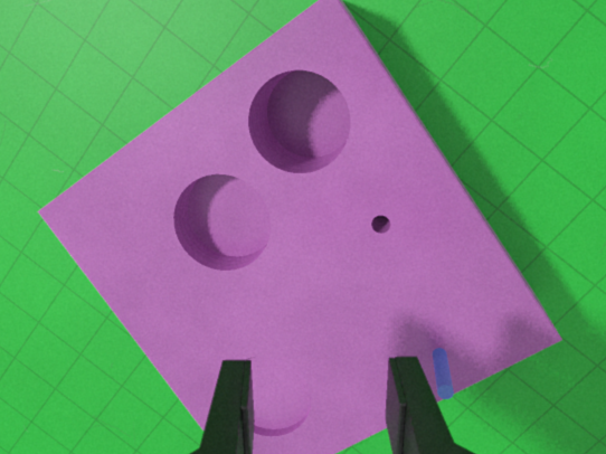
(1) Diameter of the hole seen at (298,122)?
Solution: About 33 mm.
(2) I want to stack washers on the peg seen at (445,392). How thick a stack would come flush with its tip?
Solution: About 24 mm.
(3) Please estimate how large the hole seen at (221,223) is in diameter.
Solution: About 35 mm.
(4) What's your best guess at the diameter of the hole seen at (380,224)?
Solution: About 6 mm.
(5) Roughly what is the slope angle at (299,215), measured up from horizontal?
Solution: About 0 degrees.
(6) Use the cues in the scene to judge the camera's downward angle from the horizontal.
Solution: About 72 degrees.
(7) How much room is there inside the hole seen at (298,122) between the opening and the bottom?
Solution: About 32 mm.
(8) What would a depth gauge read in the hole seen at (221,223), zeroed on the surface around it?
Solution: About 15 mm.
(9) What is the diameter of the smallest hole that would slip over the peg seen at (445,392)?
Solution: About 5 mm.
